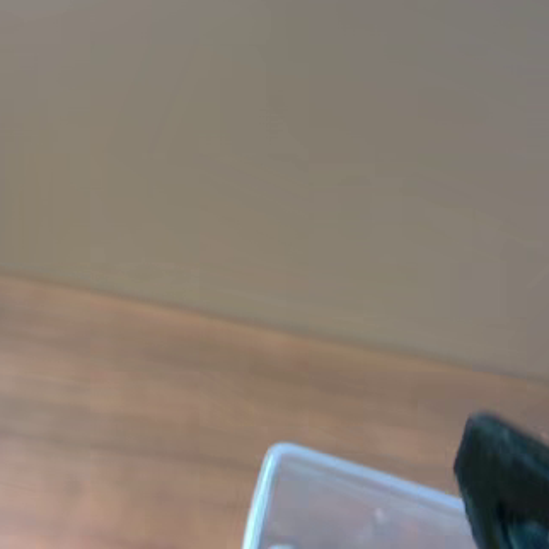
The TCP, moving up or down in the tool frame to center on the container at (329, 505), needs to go 33 centimetres down.
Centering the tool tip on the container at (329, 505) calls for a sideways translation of 11 centimetres to the right.
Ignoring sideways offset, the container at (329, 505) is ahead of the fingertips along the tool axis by 25 centimetres.
